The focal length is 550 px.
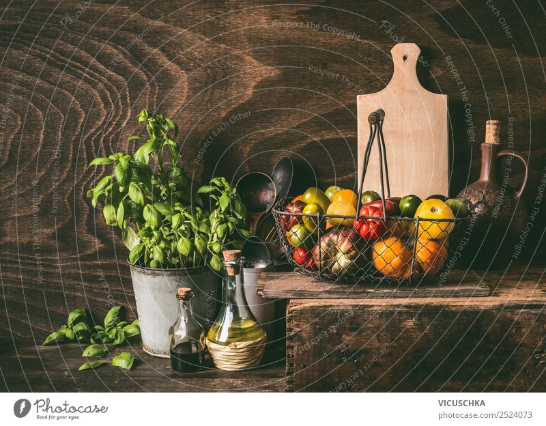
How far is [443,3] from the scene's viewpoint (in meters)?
1.06

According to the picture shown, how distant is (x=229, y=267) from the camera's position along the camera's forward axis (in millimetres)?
917

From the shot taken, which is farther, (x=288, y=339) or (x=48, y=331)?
(x=48, y=331)

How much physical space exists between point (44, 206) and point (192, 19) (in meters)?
0.48

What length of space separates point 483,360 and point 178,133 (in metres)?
0.69

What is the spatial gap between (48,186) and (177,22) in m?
0.42

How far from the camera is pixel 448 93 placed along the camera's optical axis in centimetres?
108

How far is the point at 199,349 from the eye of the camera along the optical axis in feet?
3.14

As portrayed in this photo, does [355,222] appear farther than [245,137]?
No

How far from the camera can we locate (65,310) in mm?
1158

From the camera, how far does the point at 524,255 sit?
3.55 ft

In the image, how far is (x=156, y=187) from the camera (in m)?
1.04

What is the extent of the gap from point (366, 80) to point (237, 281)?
469 millimetres

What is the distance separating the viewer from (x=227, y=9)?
42.5 inches

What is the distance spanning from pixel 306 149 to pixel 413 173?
21cm

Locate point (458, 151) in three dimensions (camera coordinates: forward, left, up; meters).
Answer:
(1.09, -0.36, 0.12)

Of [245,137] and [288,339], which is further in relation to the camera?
[245,137]

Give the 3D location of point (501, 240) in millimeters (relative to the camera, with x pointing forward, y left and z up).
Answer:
(958, -394, -48)

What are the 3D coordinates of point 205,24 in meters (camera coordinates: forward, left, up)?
(1.08, 0.13, 0.37)

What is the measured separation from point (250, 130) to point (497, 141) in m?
0.46

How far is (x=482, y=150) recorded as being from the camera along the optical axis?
1009mm
